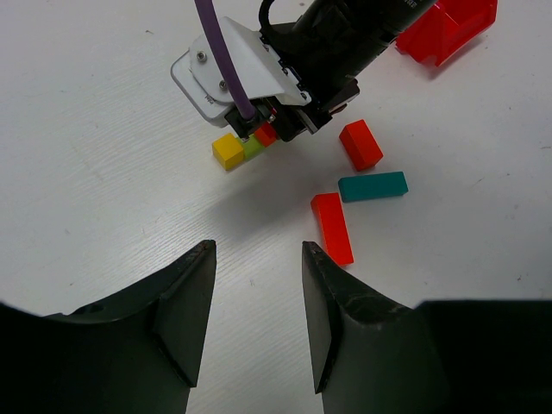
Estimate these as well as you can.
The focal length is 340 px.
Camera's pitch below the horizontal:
71°
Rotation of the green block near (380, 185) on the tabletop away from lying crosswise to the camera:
10°
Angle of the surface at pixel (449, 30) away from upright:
39°
